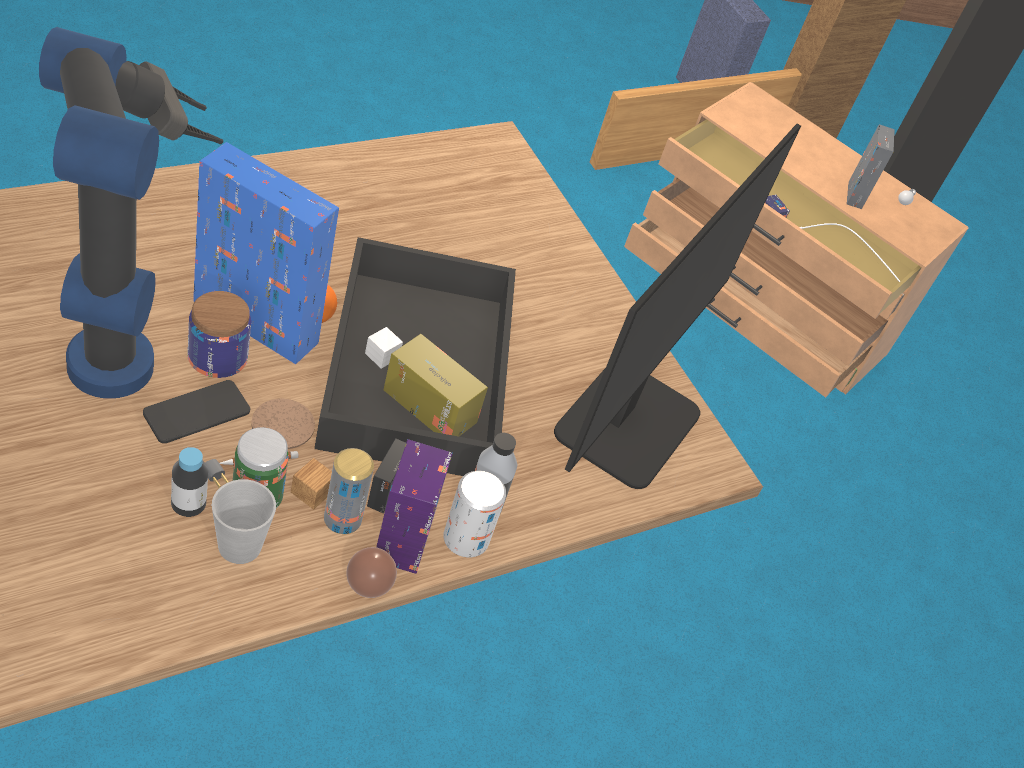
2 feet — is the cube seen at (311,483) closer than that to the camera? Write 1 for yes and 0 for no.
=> 0
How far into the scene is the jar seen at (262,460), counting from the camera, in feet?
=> It's roughly 5.5 feet from the lens.
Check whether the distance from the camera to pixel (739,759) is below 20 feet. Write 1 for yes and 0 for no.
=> 1
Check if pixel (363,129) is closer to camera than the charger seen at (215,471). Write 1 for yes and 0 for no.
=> 0
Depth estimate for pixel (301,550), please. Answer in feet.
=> Depth: 5.7 feet.
